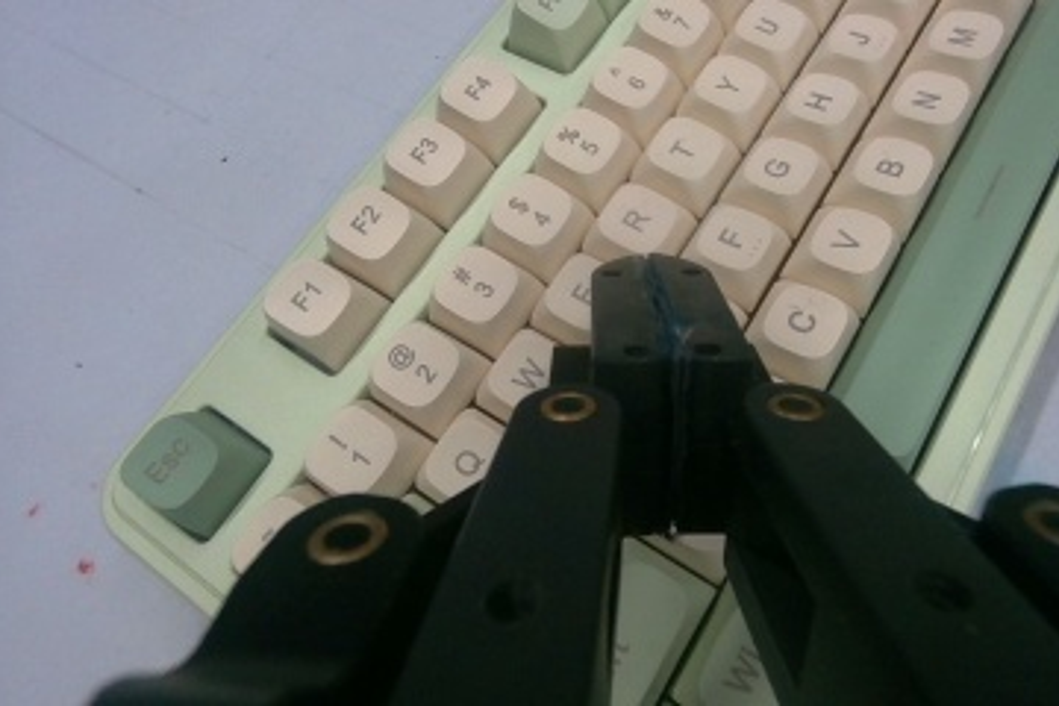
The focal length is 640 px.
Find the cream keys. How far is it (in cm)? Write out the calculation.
Location: (733, 233)
Opposite edges: (701, 229), (770, 275)
Span in the image = sqrt((770 - 701)^2 + (275 - 229)^2) = 83 px
True span ≈ 1.6 cm
Distance = focal length * true span / span in the image = 640 * 1.6 / 83 = 12.3 cm
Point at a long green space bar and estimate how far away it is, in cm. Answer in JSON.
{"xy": [981, 189], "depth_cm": 12.1}
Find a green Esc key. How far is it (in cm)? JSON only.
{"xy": [192, 469], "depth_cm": 11.3}
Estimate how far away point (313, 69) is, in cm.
20.6
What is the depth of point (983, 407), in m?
0.113
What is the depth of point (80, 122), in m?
0.214
